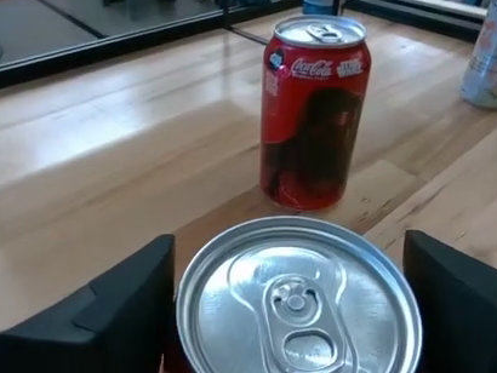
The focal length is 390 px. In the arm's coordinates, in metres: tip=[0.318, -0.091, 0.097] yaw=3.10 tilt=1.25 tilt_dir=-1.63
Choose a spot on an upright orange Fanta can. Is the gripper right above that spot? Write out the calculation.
Upright orange Fanta can: pixel (301, 317)
Where the gripper would land: (279, 255)
Error right in the image ≈ 0.002 m
Error up in the image ≈ -0.025 m
Image right, in the arm's axes = (cos(yaw), sin(yaw)) = (cos(3.10), sin(3.10)) = (-0.999, 0.042)
Image up, in the arm's axes = (-sin(yaw), cos(yaw)) = (-0.042, -0.999)
Move = error right * image right + error up * image up = 0.002 * (-0.999, 0.042) + (-0.025) * (-0.042, -0.999) = (-0.001, 0.025) m
Target = tip + move = (0.318, -0.091) + (-0.001, 0.025) = (0.317, -0.066) m
Length of the move = sqrt((-0.001)^2 + 0.025^2) = 0.025 m
Lined up (within 0.02 m)? 0.025 >= 0.02, so no
